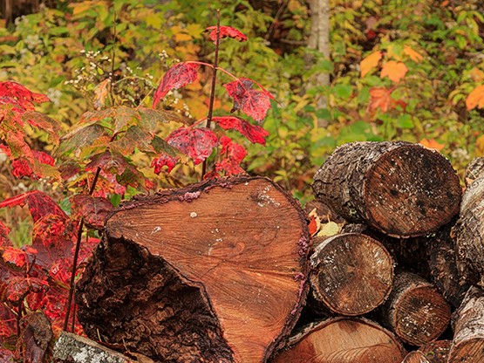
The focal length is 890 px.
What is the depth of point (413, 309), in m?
2.996
